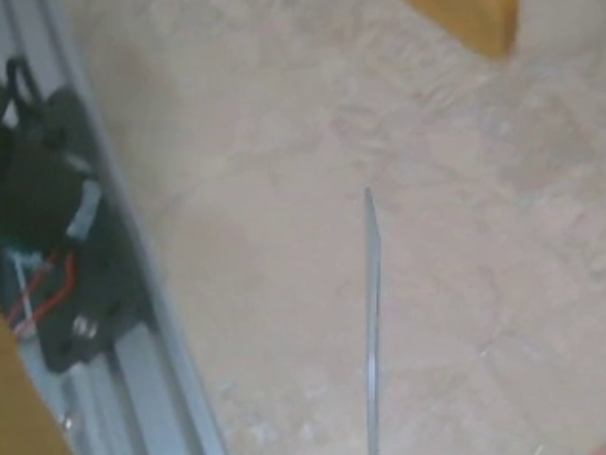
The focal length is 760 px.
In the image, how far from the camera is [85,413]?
408mm

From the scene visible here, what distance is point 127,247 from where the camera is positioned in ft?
1.428

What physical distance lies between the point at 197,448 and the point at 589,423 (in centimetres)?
18.3

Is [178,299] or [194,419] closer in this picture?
[194,419]

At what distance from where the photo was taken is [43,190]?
0.430 metres

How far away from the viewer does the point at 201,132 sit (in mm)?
450

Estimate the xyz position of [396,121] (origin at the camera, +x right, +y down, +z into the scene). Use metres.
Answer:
(0.047, -0.053, 0.377)

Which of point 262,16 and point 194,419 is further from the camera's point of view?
point 262,16

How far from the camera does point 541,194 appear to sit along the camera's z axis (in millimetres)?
318

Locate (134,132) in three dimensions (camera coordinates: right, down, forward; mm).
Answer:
(-103, -58, 482)

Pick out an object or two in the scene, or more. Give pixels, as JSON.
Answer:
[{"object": "card", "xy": [371, 350]}]

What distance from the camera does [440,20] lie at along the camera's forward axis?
8.2 centimetres

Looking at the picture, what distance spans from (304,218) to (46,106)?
24.1cm

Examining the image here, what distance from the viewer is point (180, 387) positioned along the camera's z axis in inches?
14.96

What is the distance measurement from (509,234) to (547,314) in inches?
1.61

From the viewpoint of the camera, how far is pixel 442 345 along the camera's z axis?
0.314m

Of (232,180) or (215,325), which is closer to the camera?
(215,325)

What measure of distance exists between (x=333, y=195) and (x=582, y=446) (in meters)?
0.171
